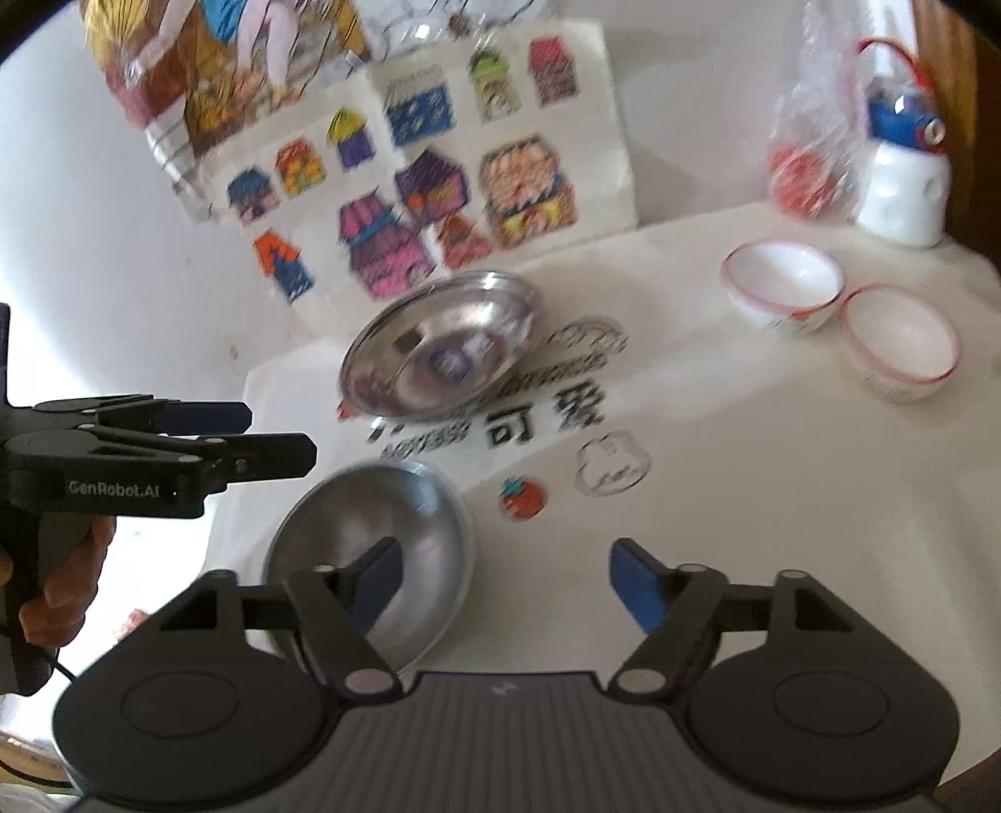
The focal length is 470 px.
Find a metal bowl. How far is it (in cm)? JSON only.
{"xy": [439, 348], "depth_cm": 36.7}
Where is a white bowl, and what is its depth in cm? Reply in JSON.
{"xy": [787, 286], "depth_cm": 29.1}
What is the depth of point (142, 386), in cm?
46.6
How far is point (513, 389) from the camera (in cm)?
32.4
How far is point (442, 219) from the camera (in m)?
0.388
